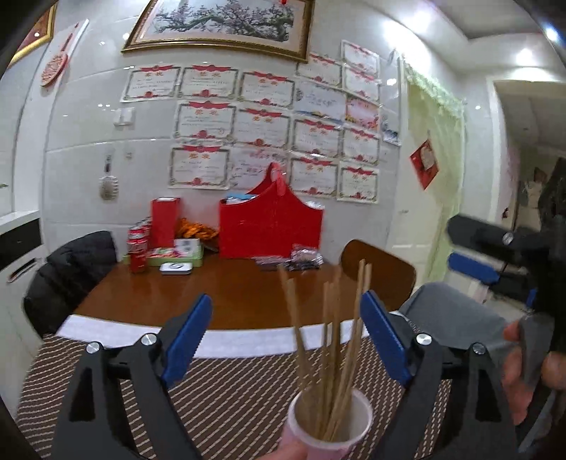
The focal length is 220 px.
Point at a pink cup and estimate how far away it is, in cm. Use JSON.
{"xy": [360, 414], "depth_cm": 15.3}
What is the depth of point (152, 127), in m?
0.741
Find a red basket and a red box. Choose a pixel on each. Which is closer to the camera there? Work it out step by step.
Red basket: at (264, 225), depth ≈ 81.2 cm
Red box: at (166, 210), depth ≈ 73.6 cm
Depths: 73.6 < 81.2
Answer: red box
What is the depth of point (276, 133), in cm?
92.6
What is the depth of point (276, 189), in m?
0.777
